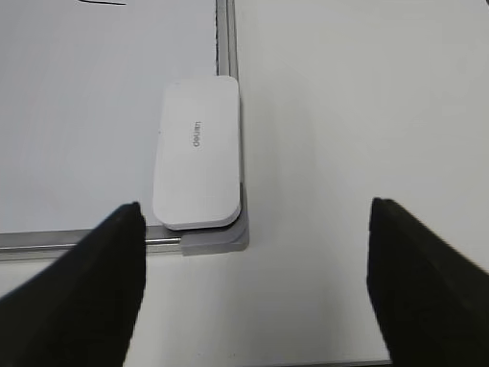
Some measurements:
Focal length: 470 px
Q: How much lateral travel brings the tool tip in line with the eraser at (x=197, y=153)? Reply in plain English.
A: The lateral offset of the eraser at (x=197, y=153) from the gripper fingertips is 37 mm to the left.
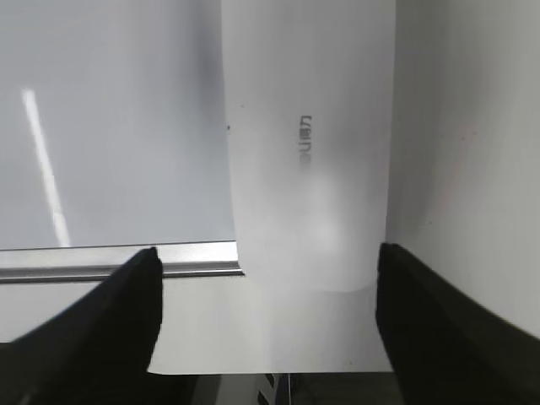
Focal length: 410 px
Q: How much lateral travel brings the tool tip in line with the eraser at (x=308, y=152)? Reply in plain English.
A: The lateral offset of the eraser at (x=308, y=152) from the gripper fingertips is 16 mm to the right.
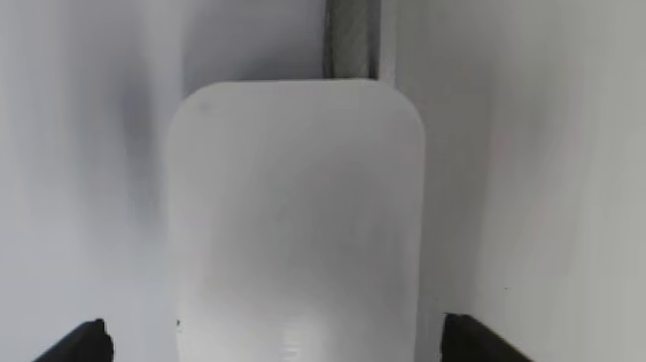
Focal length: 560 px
Q: How much lateral travel brings the tool tip in line with the eraser? Reply in plain English.
A: The lateral offset of the eraser from the gripper fingertips is 6 mm to the right.
